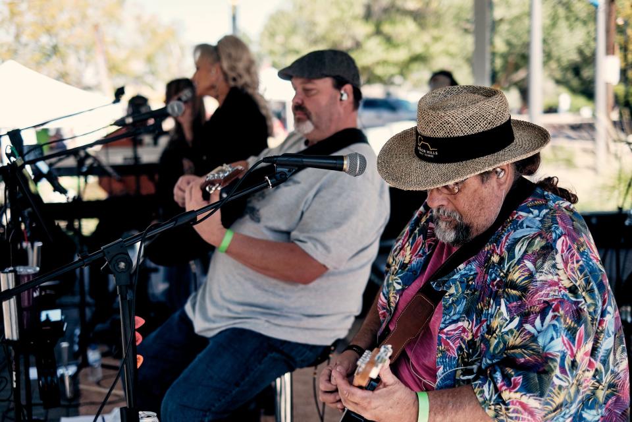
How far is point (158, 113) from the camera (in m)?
2.258
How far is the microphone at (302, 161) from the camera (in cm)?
156.8
